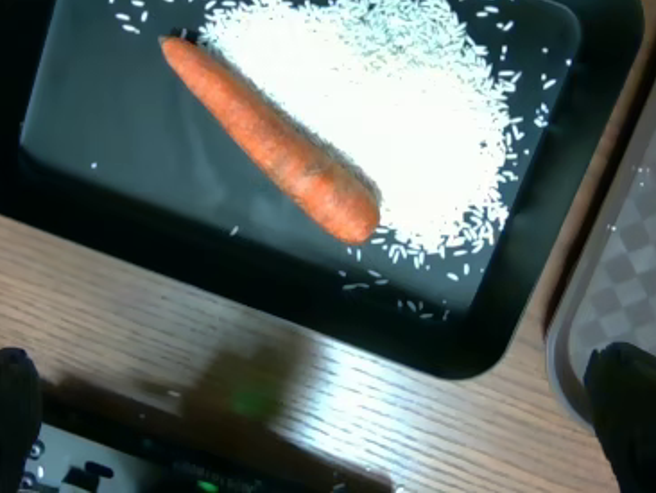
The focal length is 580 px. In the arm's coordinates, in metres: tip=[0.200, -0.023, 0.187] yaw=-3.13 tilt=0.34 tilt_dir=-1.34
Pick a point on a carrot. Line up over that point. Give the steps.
Carrot: at (334, 198)
Where the gripper would land: (334, 198)
Error right in the image ≈ -0.001 m
Error up in the image ≈ 0.000 m
Image right, in the arm's axes = (cos(yaw), sin(yaw)) = (cos(-3.13), sin(-3.13)) = (-1.000, -0.012)
Image up, in the arm's axes = (-sin(yaw), cos(yaw)) = (0.012, -1.000)
Move = error right × image right + error up × image up = -0.001 × (-1.000, -0.012) + 0.000 × (0.012, -1.000) = (0.001, 0.000) m
New position = tip + move = (0.200, -0.023) + (0.001, 0.000) = (0.201, -0.023) m
Distance to move = √(0.001² + 0.000²) = 0.001 m
Lined up already (within 0.02 m)? 0.001 < 0.02, so yes
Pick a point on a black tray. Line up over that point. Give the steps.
Black tray: at (72, 142)
Where the gripper would land: (334, 198)
Error right in the image ≈ -0.138 m
Error up in the image ≈ 0.022 m
Image right, in the arm's axes = (cos(yaw), sin(yaw)) = (cos(-3.13), sin(-3.13)) = (-1.000, -0.012)
Image up, in the arm's axes = (-sin(yaw), cos(yaw)) = (0.012, -1.000)
Move = error right × image right + error up × image up = -0.138 × (-1.000, -0.012) + 0.022 × (0.012, -1.000) = (0.138, -0.020) m
New position = tip + move = (0.200, -0.023) + (0.138, -0.020) = (0.338, -0.043) m
Distance to move = √(0.138² + (-0.020)²) = 0.139 m
Lined up already (within 0.02 m)? 0.139 ≥ 0.02, so no
